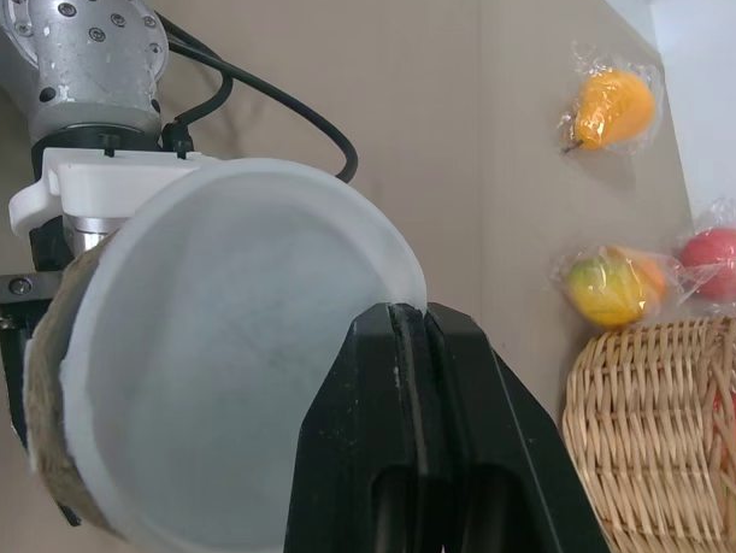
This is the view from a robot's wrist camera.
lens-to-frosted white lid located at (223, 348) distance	10.0 cm
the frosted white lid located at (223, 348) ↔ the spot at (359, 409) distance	4.7 cm
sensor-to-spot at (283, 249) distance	10.2 cm
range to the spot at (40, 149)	17.6 cm
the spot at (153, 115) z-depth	19.3 cm
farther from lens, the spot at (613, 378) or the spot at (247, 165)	The spot at (613, 378)
